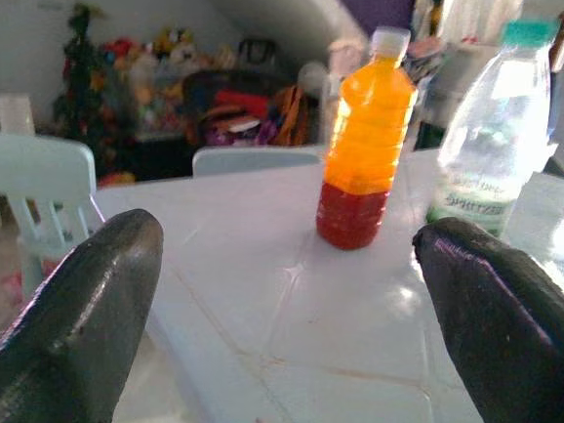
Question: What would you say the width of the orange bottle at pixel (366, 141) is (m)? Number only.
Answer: 0.061

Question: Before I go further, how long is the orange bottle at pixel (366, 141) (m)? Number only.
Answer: 0.198

